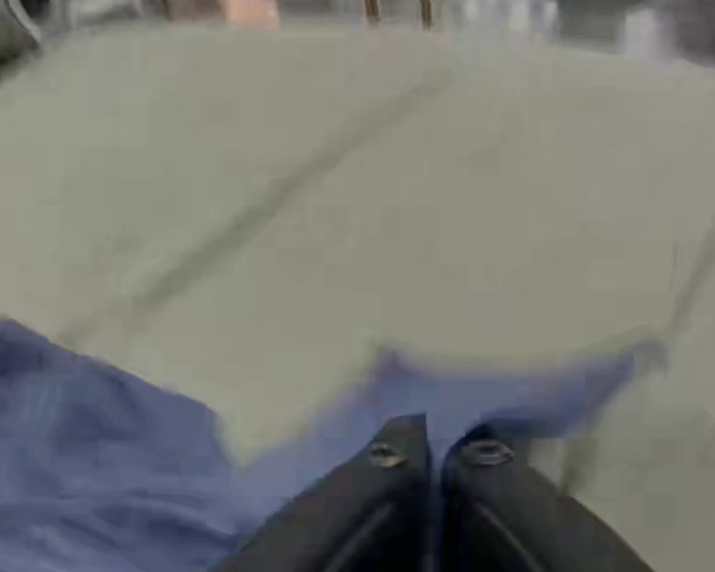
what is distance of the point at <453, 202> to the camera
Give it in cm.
Around 41.9 centimetres.

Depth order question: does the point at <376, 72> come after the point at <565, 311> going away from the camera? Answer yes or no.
Yes.

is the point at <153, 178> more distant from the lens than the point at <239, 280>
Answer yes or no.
Yes.

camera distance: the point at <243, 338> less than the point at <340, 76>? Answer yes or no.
Yes.

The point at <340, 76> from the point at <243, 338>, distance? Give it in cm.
Around 42.2 centimetres.

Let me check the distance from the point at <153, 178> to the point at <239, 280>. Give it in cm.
Around 20.5 centimetres.

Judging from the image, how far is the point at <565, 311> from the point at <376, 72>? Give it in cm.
Around 44.4 centimetres.

